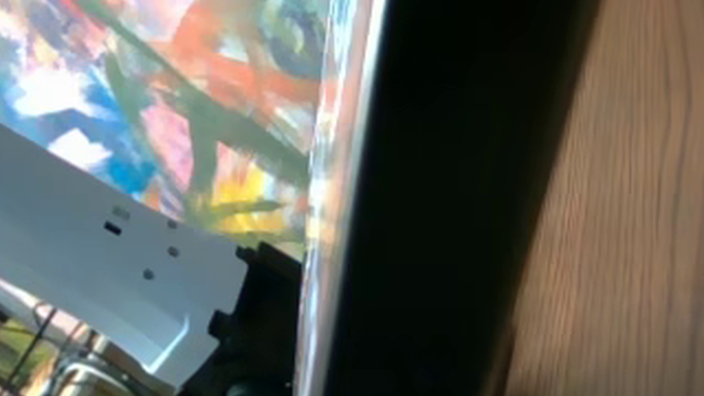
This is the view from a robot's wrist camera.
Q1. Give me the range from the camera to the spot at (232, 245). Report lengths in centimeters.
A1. 34.7

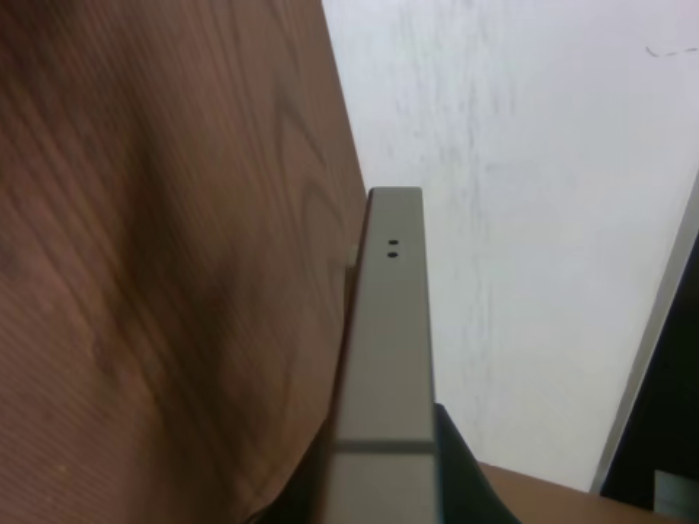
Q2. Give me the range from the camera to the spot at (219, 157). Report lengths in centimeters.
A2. 37.5

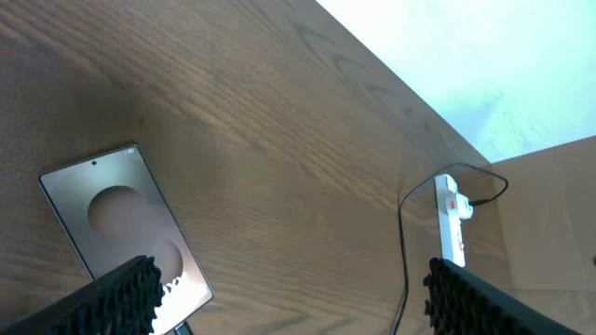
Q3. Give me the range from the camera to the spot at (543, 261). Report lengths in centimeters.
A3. 85.7

